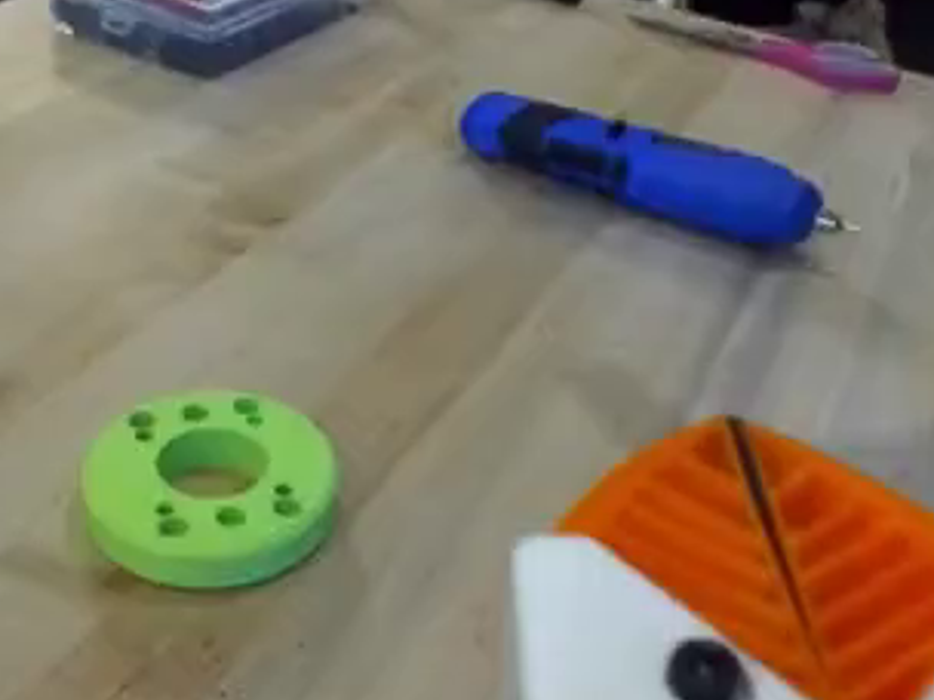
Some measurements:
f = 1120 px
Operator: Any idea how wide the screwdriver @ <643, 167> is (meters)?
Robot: 0.043 m
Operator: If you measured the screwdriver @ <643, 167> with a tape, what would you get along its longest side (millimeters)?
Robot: 211 mm
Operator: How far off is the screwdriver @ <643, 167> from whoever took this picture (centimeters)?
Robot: 60.8 cm
